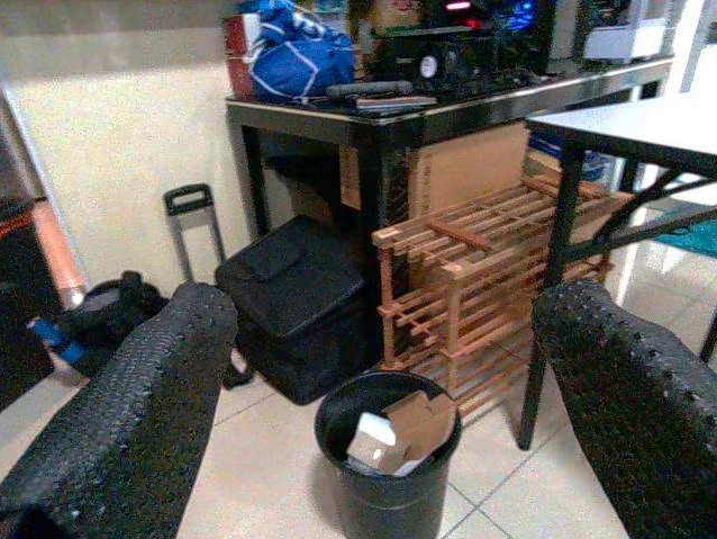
farther one between pixel 225,107 and pixel 424,171	pixel 225,107
less depth (pixel 462,237 vs pixel 279,35)	pixel 462,237
viewer distance to pixel 664,493 (cm)	6.6
pixel 356,428 distance from lens (cm)	85.2
depth reading for pixel 257,41 (cm)	115.9
Euclidean distance pixel 664,493 to pixel 279,35 (cm)	124.9
